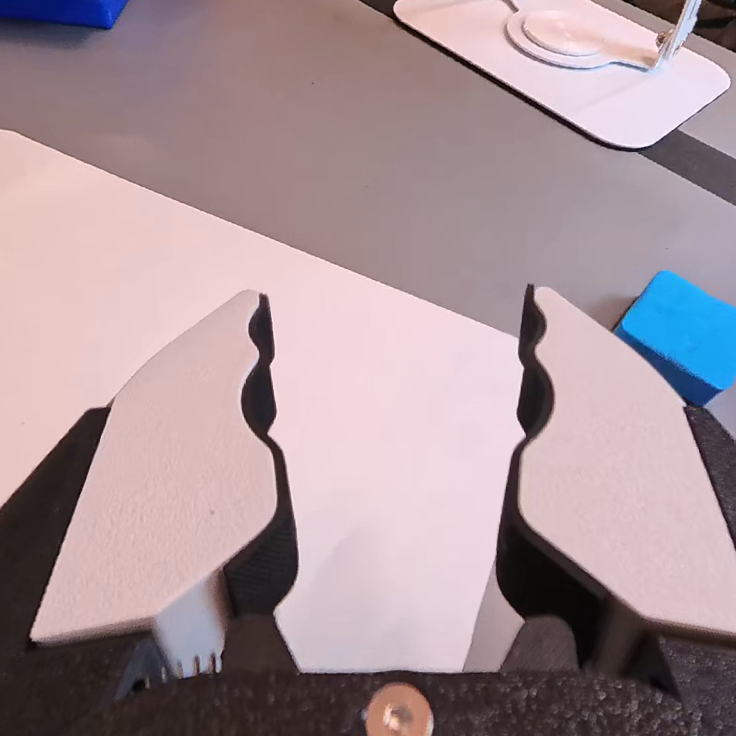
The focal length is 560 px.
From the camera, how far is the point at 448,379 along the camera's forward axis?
0.234 meters

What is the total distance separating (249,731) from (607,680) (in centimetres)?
3.3

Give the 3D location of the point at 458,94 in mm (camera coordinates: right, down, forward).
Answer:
(61, -183, 355)

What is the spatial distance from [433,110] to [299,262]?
15.7 centimetres

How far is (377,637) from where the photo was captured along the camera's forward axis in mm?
182

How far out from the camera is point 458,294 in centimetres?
26.1

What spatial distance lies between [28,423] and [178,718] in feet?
0.626

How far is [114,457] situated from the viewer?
0.085 m

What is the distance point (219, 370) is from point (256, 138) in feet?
0.827

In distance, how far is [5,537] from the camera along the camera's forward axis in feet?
0.244

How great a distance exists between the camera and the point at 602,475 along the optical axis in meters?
0.078

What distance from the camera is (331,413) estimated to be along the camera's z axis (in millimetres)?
222

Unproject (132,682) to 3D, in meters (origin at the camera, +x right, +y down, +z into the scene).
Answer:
(-0.024, 0.031, 0.061)

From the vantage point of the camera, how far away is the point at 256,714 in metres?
0.053

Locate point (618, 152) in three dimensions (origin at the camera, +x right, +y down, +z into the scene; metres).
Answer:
(0.158, -0.137, 0.333)

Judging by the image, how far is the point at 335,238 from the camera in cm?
27.5
